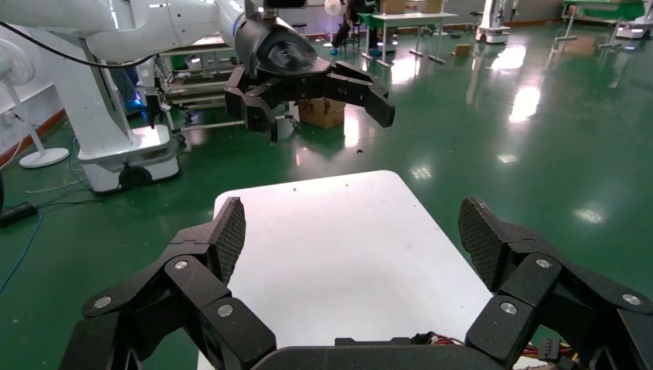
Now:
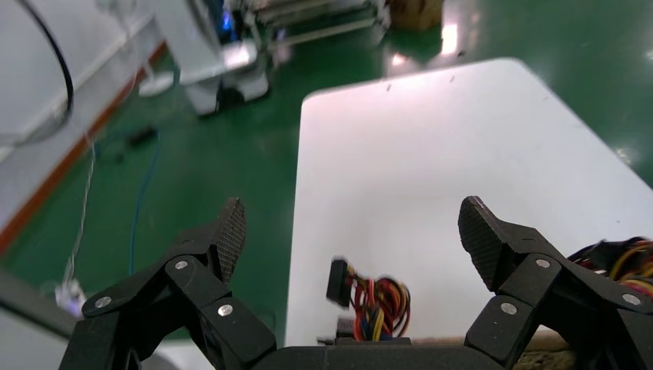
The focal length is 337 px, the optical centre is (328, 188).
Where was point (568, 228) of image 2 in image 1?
[430, 314]
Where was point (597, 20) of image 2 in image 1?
[457, 134]
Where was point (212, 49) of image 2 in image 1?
[120, 127]
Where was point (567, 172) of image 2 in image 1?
[430, 267]
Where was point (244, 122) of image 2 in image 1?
[148, 202]
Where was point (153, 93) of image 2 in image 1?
[39, 164]
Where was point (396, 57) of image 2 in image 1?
[304, 149]
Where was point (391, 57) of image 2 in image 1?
[300, 149]
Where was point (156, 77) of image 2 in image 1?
[46, 147]
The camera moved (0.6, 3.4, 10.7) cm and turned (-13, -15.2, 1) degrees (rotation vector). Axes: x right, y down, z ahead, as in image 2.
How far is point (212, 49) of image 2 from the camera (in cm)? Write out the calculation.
Match in image 1: (120, 127)
Lens distortion: small
Without the rotation = (120, 127) rotated by (13, 15.2, -1) degrees = (218, 58)
Disparity in y = 58 - 49 = 9 px, too small to triangulate
Depth by eye ≈ 247.7 cm
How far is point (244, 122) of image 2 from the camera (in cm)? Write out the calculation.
Match in image 1: (148, 202)
Lens distortion: small
Without the rotation = (148, 202) rotated by (13, 15.2, -1) degrees = (249, 129)
Disparity in y = 129 - 122 = 7 px, too small to triangulate
Depth by eye ≈ 250.8 cm
